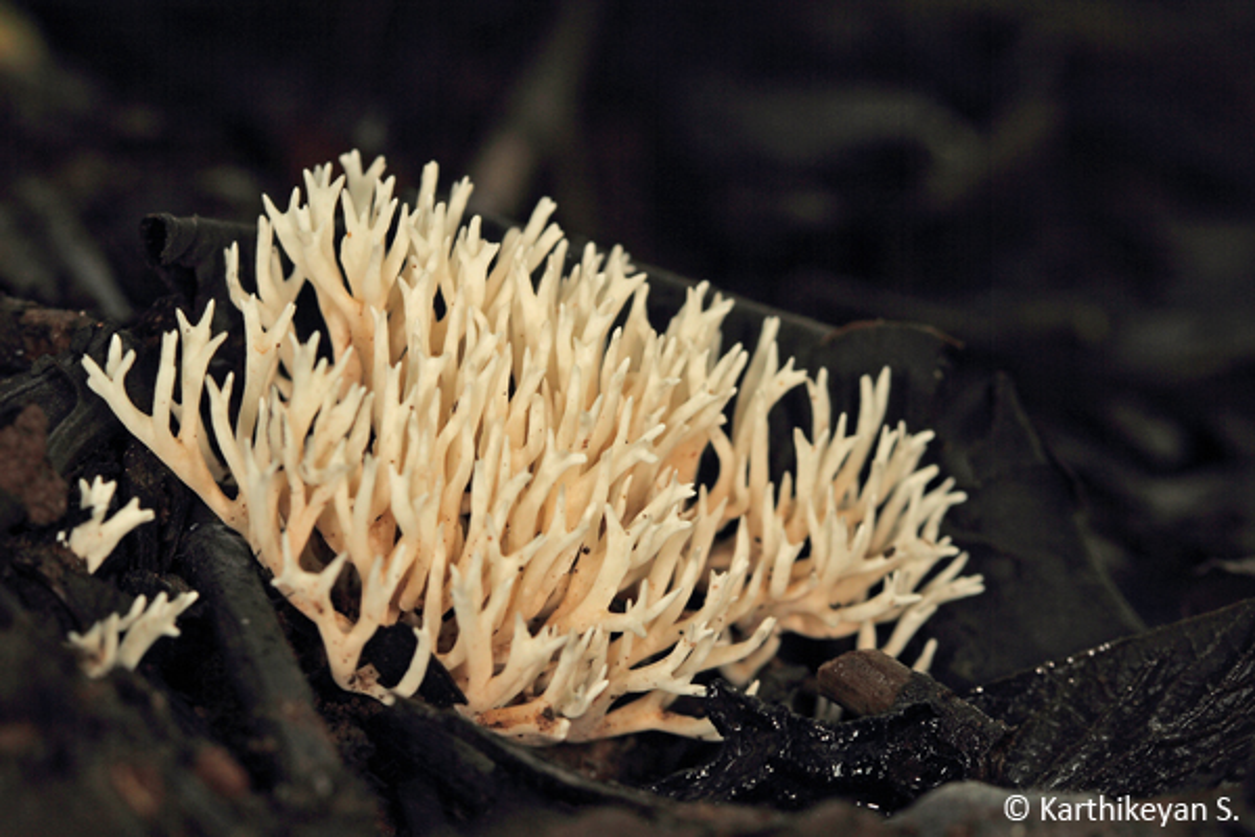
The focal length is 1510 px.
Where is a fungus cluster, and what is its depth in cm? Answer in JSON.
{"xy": [530, 467], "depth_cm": 12.0}
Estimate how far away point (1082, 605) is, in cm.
14.8
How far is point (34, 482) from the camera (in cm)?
10.5
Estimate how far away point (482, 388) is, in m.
0.113
